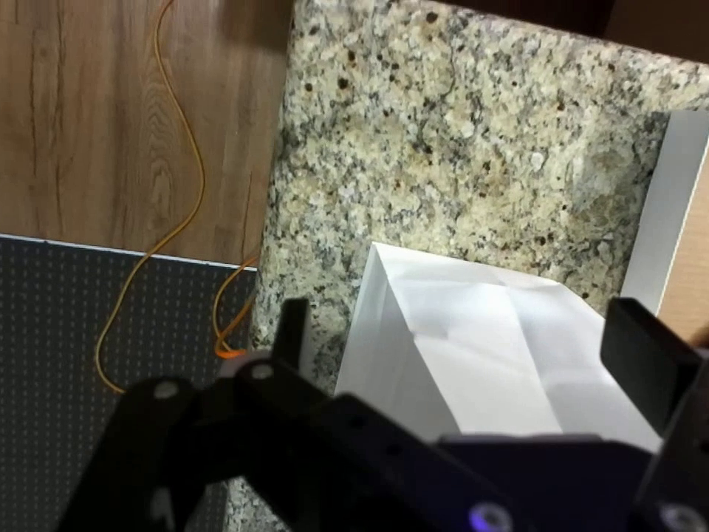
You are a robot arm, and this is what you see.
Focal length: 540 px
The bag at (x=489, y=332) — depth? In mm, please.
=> around 292 mm
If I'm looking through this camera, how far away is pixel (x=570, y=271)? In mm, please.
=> around 406 mm
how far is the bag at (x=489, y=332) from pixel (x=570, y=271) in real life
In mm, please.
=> around 148 mm
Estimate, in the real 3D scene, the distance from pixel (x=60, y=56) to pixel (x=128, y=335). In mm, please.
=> around 613 mm
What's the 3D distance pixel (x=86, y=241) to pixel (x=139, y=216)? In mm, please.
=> around 129 mm
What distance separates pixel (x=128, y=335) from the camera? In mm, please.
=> around 1267 mm
